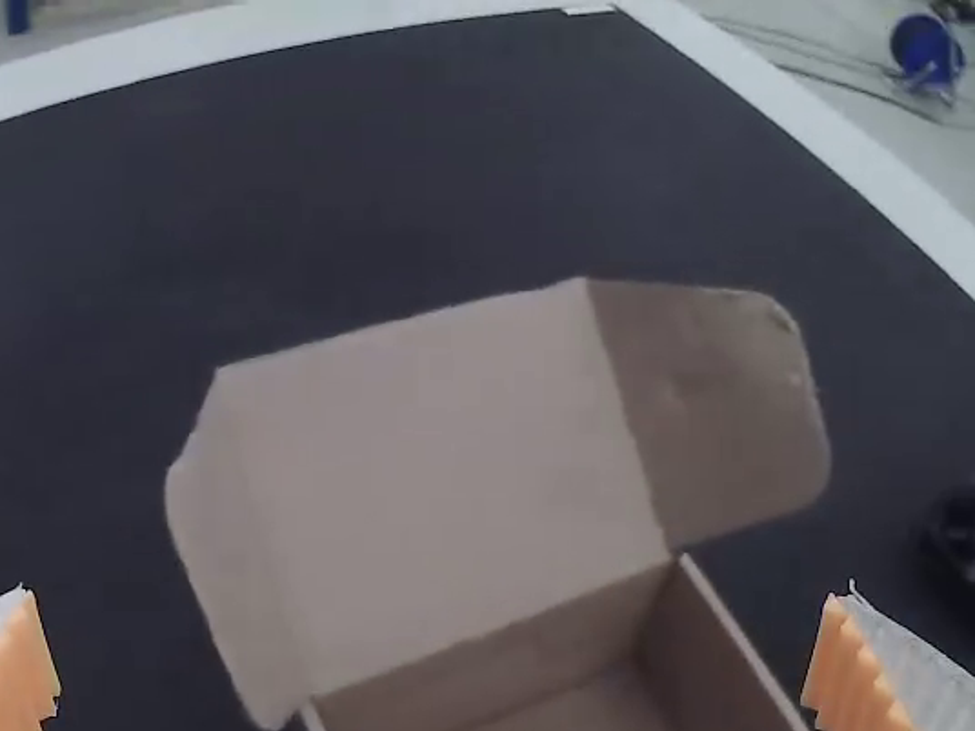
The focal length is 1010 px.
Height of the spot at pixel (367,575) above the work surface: 11.1 cm
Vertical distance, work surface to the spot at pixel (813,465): 16.1 cm
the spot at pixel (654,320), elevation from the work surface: 16.7 cm
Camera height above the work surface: 42.1 cm
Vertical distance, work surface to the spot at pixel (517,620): 8.8 cm
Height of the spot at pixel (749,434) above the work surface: 15.3 cm
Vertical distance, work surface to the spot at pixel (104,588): 0.0 cm
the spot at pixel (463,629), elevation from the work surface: 9.1 cm
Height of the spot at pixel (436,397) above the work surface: 14.6 cm
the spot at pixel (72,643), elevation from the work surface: 0.0 cm
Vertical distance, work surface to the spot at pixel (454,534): 11.4 cm
